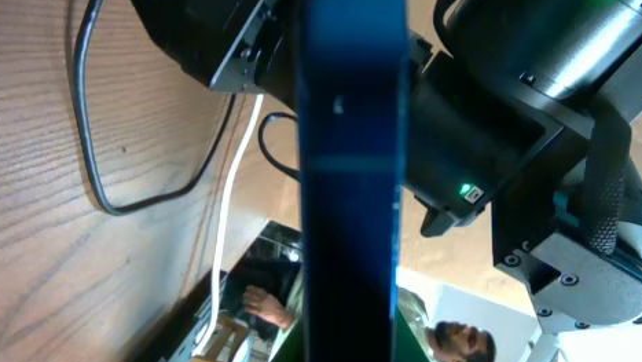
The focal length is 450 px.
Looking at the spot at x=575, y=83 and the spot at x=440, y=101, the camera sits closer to the spot at x=575, y=83.
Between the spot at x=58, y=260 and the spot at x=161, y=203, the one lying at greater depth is the spot at x=161, y=203.
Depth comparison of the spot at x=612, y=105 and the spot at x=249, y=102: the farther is the spot at x=249, y=102.
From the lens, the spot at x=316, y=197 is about 2.1 inches away.
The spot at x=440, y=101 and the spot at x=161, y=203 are 11.4 inches apart.
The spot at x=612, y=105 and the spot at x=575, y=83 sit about 0.7 inches from each other.
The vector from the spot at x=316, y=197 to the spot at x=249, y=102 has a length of 18.6 inches.
